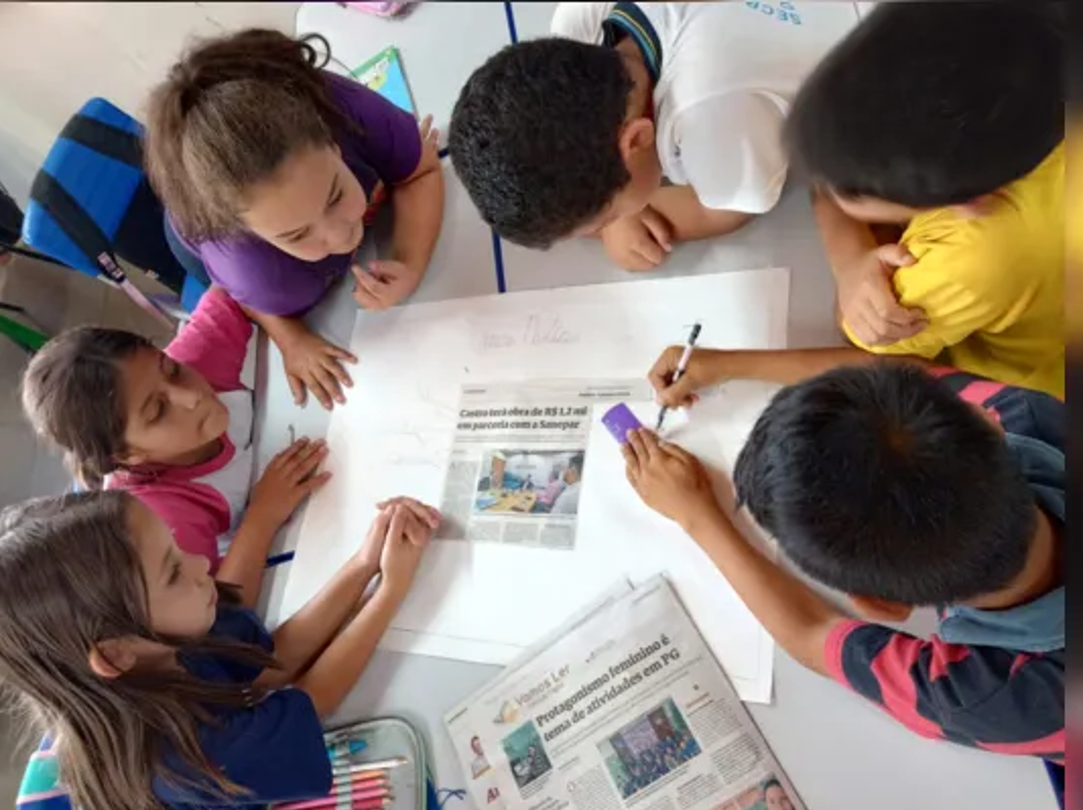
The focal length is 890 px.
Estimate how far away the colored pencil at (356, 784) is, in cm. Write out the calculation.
Edges: (333, 784), (389, 781)
True span parallel to the image plane ≈ 4.7 cm
Span in the image = sqrt((389 - 333)^2 + (784 - 781)^2) = 56 px
Distance from the camera = focal length * true span / span in the image = 890 * 4.7 / 56 = 74.7 cm
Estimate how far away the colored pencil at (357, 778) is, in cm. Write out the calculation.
Edges: (333, 780), (387, 773)
True span parallel to the image plane ≈ 4.5 cm
Span in the image = sqrt((387 - 333)^2 + (780 - 773)^2) = 54 px
Distance from the camera = focal length * true span / span in the image = 890 * 4.5 / 54 = 74.2 cm
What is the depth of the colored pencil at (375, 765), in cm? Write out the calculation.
Edges: (332, 764), (408, 763)
True span parallel to the image plane ≈ 6.4 cm
Span in the image = sqrt((408 - 332)^2 + (764 - 763)^2) = 76 px
Distance from the camera = focal length * true span / span in the image = 890 * 6.4 / 76 = 74.9 cm
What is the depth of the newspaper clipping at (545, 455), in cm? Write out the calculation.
Edges: (459, 398), (645, 396)
True span parallel to the image plane ≈ 17.0 cm
Span in the image = sqrt((645 - 459)^2 + (398 - 396)^2) = 186 px
Distance from the camera = focal length * true span / span in the image = 890 * 17.0 / 186 = 81.3 cm
